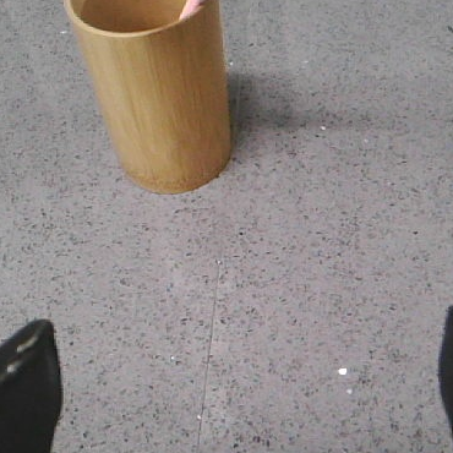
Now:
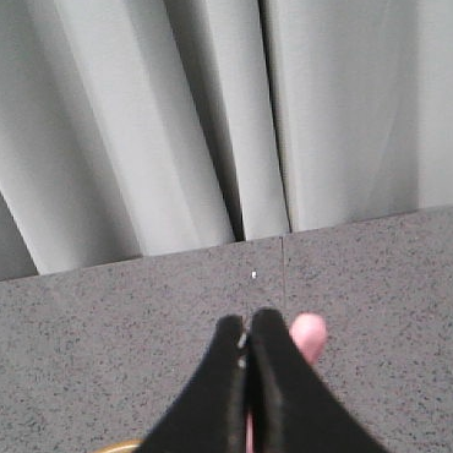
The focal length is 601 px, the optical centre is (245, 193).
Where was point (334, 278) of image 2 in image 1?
out of view
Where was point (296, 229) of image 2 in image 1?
out of view
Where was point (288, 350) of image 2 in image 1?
on the gripper
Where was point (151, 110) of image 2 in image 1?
out of view
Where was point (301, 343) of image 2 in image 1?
moved
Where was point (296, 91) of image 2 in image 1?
out of view
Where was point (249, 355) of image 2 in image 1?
on the gripper
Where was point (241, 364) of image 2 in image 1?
on the gripper
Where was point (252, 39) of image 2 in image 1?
out of view
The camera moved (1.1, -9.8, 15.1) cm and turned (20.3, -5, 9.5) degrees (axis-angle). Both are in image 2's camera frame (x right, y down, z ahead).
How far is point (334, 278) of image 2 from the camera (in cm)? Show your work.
Same point in image 1: out of view, so can't triangulate
Depth by eye ≈ 47.7 cm
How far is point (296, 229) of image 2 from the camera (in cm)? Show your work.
Same point in image 1: out of view, so can't triangulate
Depth by eye ≈ 54.5 cm
